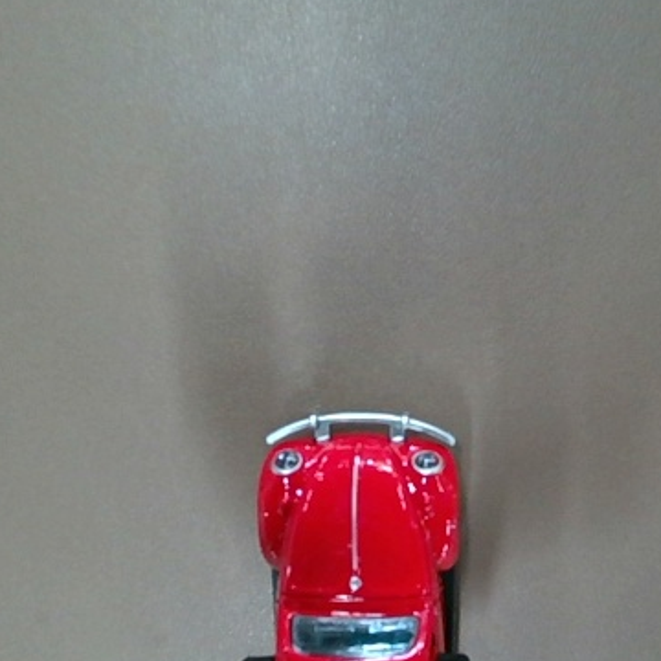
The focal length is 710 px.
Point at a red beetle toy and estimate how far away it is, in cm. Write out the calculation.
Pixel: (360, 487)
Endpoints: (278, 634), (443, 634)
Span in pixels = 443 - 278 = 165 px
Physical span ≈ 3.3 cm
Depth = focal length · physical span / span in pixels = 710 · 3.3 / 165 = 14.2 cm
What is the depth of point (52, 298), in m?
0.166
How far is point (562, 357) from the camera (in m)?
0.165
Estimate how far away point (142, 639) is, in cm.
18.2
